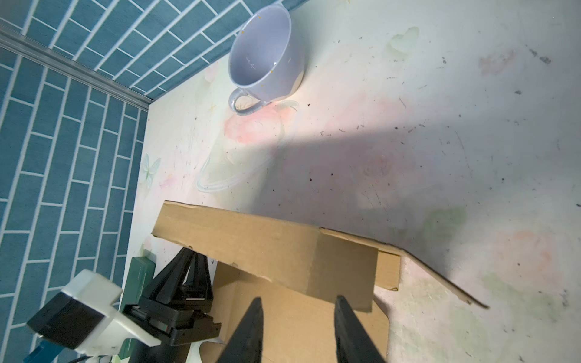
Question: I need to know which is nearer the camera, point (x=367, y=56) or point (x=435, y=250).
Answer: Point (x=435, y=250).

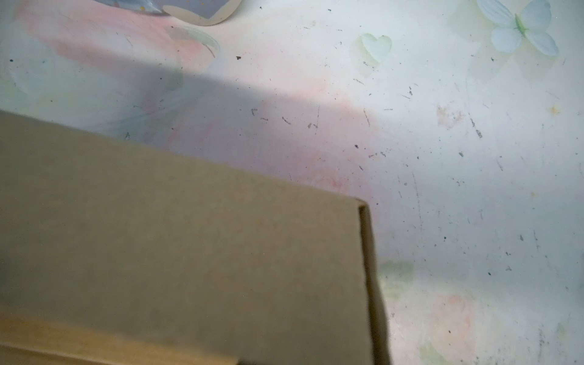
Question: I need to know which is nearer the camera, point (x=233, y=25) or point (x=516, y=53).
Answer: Point (x=233, y=25).

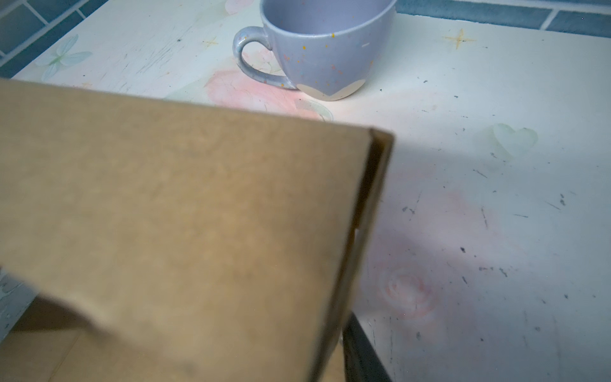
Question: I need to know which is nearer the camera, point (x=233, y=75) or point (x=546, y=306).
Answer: Point (x=546, y=306).

